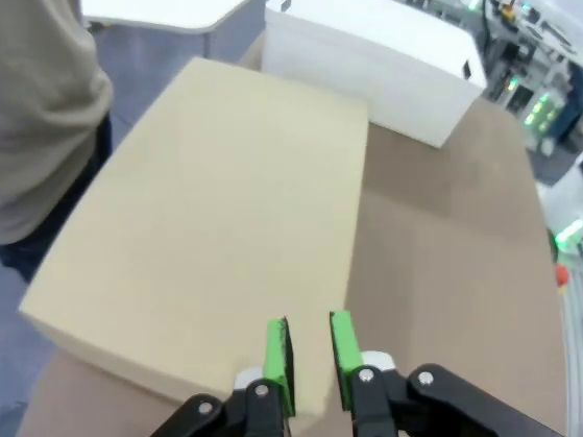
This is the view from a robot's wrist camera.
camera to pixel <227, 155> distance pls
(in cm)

Somewhere near 31.9 cm.

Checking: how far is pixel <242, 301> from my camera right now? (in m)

Estimated at 0.246 m.

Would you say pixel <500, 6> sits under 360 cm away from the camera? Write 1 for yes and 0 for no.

1

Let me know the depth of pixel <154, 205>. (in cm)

That's 27.3 cm.

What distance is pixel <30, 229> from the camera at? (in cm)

It's about 40.8 cm away.

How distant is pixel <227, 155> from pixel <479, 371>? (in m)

About 0.357 m.

